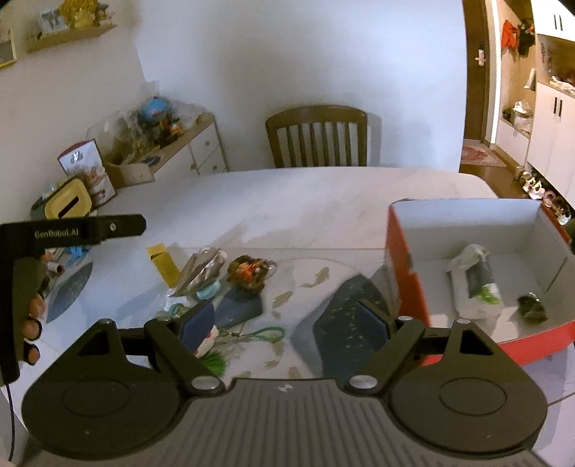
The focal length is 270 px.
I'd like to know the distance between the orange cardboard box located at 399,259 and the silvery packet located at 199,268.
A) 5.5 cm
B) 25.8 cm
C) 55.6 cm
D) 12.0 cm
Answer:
B
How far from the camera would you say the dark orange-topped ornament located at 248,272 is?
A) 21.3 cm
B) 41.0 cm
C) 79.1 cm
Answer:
B
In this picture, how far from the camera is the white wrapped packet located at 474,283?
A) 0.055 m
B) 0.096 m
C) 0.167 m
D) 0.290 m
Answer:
D
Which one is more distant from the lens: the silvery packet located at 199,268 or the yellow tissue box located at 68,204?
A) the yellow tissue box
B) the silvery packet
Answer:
A
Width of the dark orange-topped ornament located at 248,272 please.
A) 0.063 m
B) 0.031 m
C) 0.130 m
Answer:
A
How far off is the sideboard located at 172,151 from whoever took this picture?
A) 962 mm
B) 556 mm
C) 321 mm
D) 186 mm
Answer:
A
